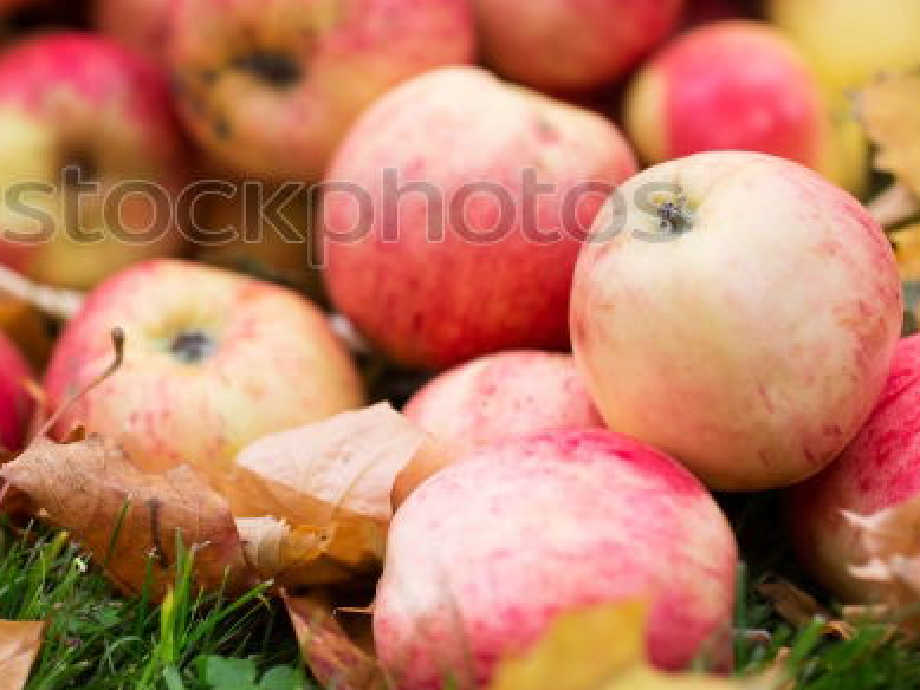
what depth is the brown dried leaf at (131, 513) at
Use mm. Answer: The depth is 420mm.
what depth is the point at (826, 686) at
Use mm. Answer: The depth is 384mm.
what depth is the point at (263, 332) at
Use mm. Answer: The depth is 473mm.
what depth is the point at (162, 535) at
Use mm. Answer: The depth is 423mm.
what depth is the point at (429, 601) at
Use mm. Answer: The depth is 381mm.
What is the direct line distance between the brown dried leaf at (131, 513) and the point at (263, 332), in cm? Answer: ~7.0cm
